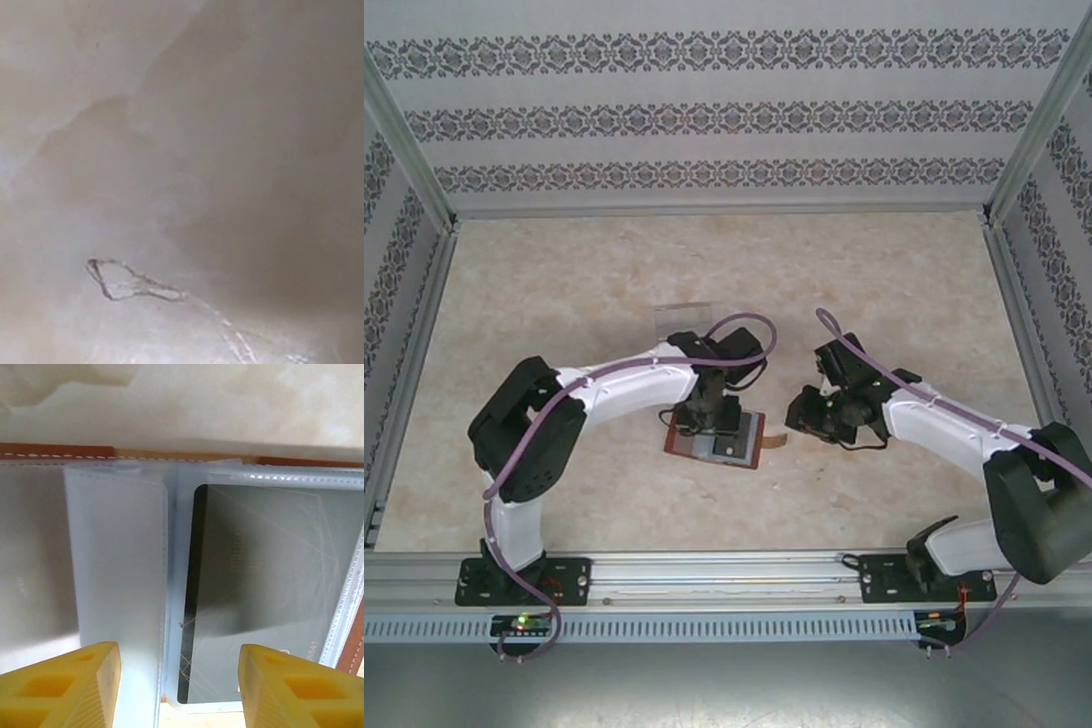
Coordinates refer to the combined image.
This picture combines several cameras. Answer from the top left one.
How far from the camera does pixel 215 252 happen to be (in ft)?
0.377

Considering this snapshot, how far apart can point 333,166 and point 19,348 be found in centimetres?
6.9

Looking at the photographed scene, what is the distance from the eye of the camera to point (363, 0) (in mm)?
99

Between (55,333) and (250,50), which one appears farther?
(55,333)

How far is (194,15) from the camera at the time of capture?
0.356 feet

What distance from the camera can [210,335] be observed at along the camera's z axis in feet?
0.387

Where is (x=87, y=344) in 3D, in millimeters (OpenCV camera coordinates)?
(-17, 29, 128)

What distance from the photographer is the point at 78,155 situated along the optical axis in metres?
0.121

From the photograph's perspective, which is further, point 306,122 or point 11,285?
point 11,285

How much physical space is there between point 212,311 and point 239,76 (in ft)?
0.123

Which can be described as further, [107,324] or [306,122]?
[107,324]

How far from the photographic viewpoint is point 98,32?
115mm

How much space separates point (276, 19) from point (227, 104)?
0.014 meters

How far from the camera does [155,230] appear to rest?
4.65 inches

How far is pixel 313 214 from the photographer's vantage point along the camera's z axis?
108 mm

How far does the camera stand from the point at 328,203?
10.6cm

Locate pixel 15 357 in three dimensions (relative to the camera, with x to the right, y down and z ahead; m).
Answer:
(-0.032, 0.034, 0.135)

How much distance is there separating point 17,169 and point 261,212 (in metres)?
0.044

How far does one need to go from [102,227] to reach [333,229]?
3.9cm

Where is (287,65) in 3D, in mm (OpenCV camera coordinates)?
(15, -16, 105)

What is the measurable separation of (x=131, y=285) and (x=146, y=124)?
28 mm
